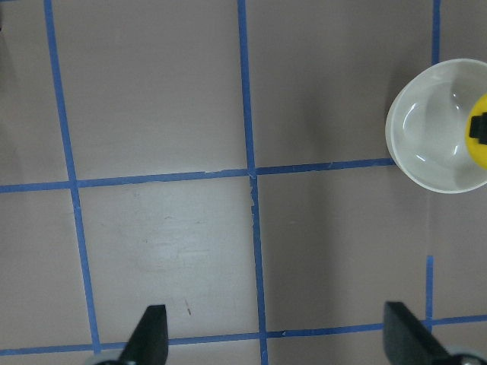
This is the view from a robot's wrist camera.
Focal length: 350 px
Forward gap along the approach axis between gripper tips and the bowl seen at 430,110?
About 0.317 m.
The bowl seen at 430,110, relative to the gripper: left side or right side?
Right.
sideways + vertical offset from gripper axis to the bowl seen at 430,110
Right by 0.226 m, up by 0.118 m.
